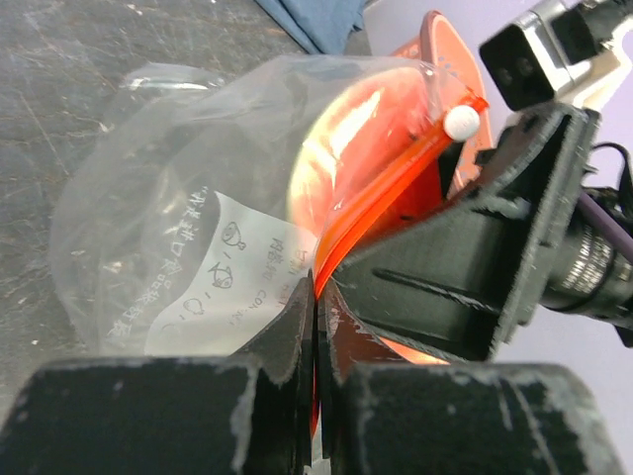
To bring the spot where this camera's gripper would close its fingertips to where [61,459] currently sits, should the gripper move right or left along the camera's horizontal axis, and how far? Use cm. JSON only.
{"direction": "left", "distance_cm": 1.7}

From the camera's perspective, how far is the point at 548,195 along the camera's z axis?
132mm

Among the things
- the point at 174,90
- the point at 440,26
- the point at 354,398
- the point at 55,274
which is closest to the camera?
the point at 354,398

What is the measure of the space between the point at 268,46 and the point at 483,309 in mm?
451

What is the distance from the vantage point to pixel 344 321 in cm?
10.0

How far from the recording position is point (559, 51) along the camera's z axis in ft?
0.551

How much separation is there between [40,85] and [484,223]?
30.9cm

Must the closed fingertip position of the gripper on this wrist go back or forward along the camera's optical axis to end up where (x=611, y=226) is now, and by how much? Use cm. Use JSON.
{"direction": "forward", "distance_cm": 1.8}

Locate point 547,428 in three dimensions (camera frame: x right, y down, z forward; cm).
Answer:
(1.8, 1.5, 3.0)

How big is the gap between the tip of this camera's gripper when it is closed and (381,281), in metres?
0.025

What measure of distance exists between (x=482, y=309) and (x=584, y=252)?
63 millimetres

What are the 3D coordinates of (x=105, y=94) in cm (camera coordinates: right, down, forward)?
(-17.5, -11.5, 30.8)

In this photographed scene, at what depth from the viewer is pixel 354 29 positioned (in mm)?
676

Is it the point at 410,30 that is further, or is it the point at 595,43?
the point at 410,30

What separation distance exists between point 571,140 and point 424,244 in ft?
0.198

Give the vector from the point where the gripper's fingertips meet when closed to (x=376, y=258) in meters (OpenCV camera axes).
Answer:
(0.023, -0.011, 0.001)

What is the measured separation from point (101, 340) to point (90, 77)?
203mm

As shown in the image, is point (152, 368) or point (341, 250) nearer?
point (152, 368)

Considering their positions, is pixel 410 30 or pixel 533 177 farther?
pixel 410 30

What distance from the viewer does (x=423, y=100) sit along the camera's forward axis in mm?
174

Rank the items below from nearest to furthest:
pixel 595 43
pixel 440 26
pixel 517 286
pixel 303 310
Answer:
pixel 303 310 < pixel 517 286 < pixel 595 43 < pixel 440 26

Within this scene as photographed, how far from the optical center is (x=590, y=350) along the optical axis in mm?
572

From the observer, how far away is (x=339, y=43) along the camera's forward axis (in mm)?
591

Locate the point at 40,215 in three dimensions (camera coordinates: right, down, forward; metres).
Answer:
(-0.189, -0.014, 0.256)

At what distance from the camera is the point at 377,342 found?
8.7cm

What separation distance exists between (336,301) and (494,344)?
0.066 meters

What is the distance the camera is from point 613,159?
0.556 m
